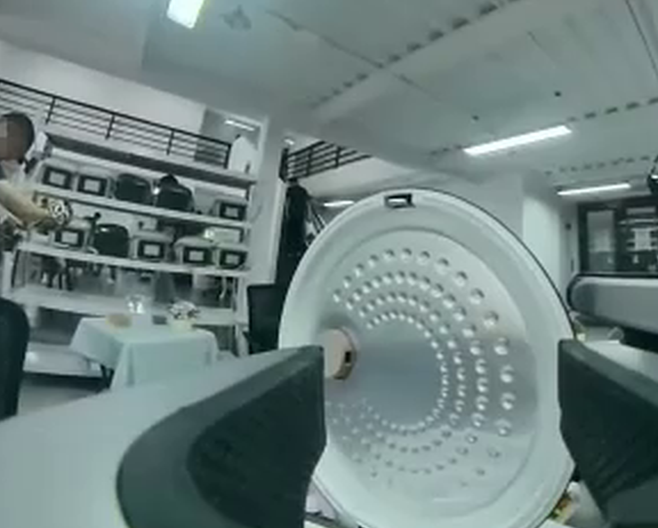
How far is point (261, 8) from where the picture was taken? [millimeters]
2058 millimeters from the camera.
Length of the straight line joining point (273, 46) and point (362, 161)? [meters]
Somewhere around 3.07 meters.
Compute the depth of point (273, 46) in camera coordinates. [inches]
Roughly 100 inches.
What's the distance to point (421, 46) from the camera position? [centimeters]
Estimated at 220 centimeters.
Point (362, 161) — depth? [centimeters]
It's about 544 centimeters away.
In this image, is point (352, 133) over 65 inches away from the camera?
yep
